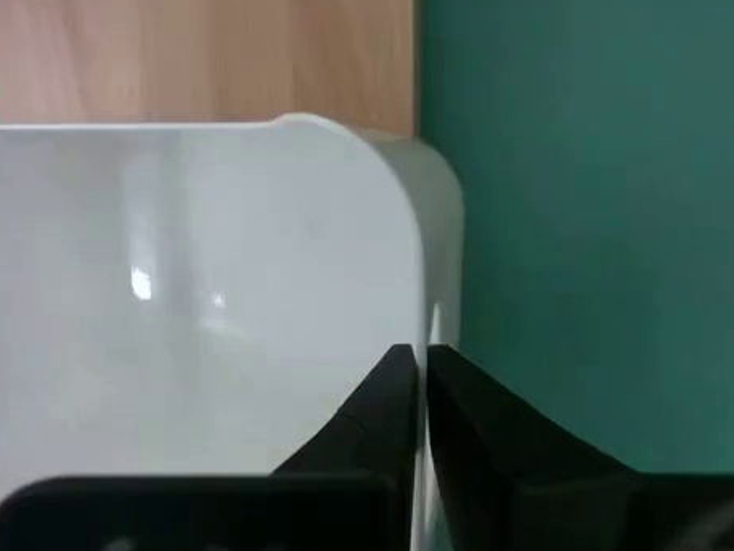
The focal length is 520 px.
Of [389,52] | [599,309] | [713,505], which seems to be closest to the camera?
[713,505]

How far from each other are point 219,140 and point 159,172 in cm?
3.2

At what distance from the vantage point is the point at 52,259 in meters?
0.232

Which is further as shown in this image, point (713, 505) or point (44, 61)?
point (44, 61)

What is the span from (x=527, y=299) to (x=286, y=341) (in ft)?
0.356

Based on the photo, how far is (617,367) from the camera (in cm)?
22.9

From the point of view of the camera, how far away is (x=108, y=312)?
23.3 centimetres

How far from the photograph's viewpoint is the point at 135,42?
0.219 metres

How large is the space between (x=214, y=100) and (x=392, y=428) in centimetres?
18.4

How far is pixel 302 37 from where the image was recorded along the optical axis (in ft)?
0.645

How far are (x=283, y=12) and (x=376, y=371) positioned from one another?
16.1 cm

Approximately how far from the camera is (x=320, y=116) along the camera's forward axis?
0.186m

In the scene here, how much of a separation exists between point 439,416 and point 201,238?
157 mm

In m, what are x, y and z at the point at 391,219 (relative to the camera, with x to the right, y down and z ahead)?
(0.008, -0.019, 0.180)

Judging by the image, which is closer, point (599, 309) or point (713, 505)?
point (713, 505)

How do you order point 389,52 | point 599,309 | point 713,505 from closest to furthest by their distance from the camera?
point 713,505 → point 389,52 → point 599,309

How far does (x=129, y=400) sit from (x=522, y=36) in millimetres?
229

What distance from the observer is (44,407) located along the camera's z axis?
0.241m

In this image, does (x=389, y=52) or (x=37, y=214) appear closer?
(x=389, y=52)

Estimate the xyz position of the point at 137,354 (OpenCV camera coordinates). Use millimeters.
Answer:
(-102, 35, 232)

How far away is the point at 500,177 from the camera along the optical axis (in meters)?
0.225

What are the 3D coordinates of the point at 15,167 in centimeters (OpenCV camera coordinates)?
(-15.3, -4.7, 22.5)

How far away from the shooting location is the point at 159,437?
8.93 inches
